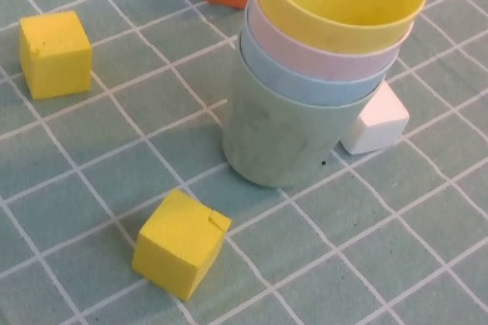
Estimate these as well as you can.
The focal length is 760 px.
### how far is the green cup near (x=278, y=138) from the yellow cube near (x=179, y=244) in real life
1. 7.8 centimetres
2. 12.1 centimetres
1

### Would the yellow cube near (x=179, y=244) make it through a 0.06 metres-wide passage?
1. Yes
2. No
1

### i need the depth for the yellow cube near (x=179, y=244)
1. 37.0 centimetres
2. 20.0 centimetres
1

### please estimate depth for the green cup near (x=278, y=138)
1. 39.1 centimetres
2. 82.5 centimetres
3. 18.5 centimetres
1

